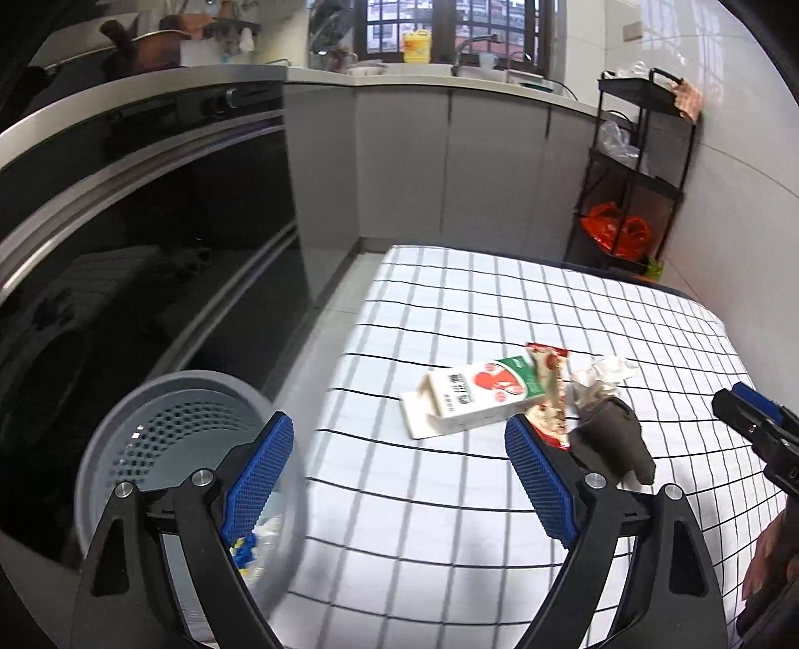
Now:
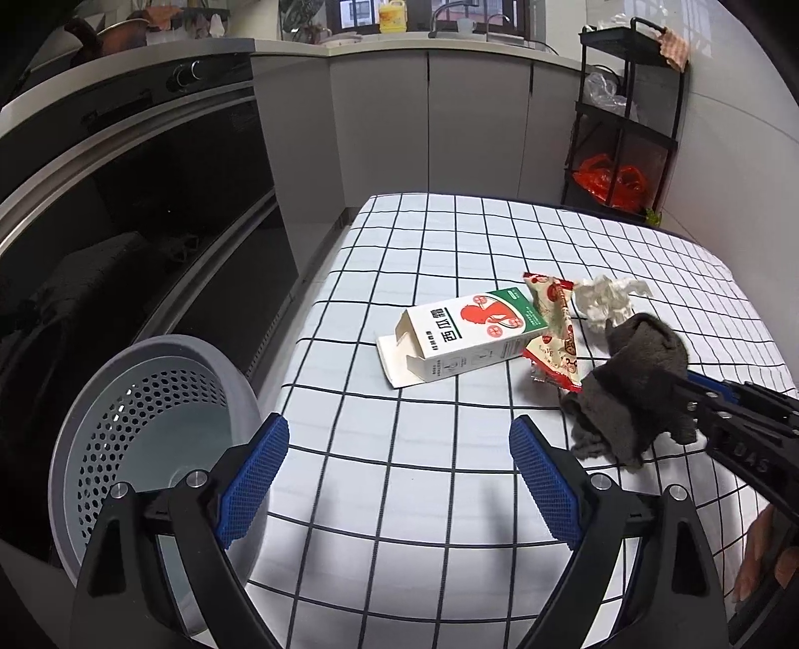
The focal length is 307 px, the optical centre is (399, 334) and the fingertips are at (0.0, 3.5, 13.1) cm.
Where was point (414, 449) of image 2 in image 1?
[430, 489]
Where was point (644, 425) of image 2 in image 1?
[614, 468]
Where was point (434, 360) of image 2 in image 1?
[450, 419]
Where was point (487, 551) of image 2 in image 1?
[488, 571]
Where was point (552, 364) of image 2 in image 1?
[546, 429]
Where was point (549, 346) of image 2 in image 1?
[544, 414]
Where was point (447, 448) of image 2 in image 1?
[458, 489]
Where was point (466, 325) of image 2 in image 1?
[478, 391]
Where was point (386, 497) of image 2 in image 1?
[405, 526]
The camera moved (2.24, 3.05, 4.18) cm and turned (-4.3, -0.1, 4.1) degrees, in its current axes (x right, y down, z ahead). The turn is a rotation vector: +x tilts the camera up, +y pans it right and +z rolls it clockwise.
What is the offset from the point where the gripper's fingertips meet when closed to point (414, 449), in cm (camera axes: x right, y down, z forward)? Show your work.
Same point in image 1: (430, 489)
Lens distortion: too large to triangulate
Estimated depth ~ 18.2 cm
Right of the camera ~ 0.9 cm
Down from the camera ~ 7.1 cm
From the fingertips = (right, down, depth) - fingertips = (0.9, 7.1, 18.2) - (0.0, 3.5, 13.1) = (0.9, 3.6, 5.1) cm
Is that point where the fingertips would close? no
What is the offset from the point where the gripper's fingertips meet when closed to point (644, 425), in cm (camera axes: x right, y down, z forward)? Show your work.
Same point in image 1: (614, 468)
Lens distortion: too large to triangulate
Estimated depth ~ 15.7 cm
Right of the camera ~ 17.2 cm
Down from the camera ~ 6.4 cm
From the fingertips = (right, down, depth) - fingertips = (17.2, 6.4, 15.7) - (0.0, 3.5, 13.1) = (17.2, 2.9, 2.6) cm
Is that point where the fingertips would close? no
